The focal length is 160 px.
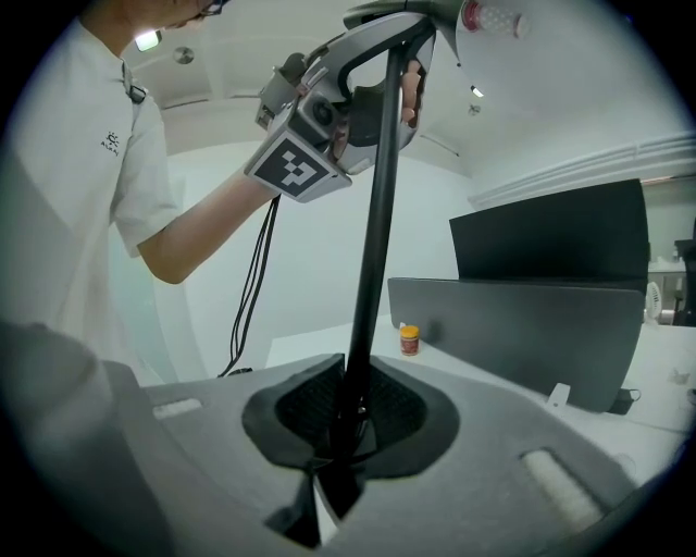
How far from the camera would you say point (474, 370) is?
1.145 feet

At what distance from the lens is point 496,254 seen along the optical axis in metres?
0.425

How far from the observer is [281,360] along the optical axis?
1.935ft

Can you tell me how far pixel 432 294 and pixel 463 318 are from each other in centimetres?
12.7

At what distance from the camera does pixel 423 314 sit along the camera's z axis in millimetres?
541

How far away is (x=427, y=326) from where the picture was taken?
1.730ft

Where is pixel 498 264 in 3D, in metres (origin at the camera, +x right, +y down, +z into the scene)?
(0.484, -0.033, 0.423)

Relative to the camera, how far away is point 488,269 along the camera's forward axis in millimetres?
458

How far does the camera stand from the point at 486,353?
332 mm

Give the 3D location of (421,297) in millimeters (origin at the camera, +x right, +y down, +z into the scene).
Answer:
(253, 78, 544)

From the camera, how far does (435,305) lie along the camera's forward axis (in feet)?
1.609

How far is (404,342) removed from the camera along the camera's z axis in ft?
1.652

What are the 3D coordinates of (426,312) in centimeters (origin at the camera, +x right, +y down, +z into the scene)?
(26.8, 12.9, 52.7)
